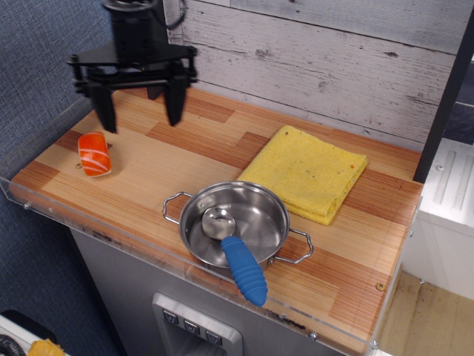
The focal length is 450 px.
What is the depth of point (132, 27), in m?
0.33
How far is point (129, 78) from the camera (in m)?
0.37
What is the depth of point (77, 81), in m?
0.36
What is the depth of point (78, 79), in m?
0.36
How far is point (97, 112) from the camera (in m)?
0.37
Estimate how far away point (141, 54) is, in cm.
35.1
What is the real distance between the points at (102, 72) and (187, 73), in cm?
7.0
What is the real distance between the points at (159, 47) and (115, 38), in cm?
4.4
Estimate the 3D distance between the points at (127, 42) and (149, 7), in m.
0.03
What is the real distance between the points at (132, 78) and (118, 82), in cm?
1.3
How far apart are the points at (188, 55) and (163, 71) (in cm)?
2.7
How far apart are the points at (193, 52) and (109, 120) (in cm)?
9.1
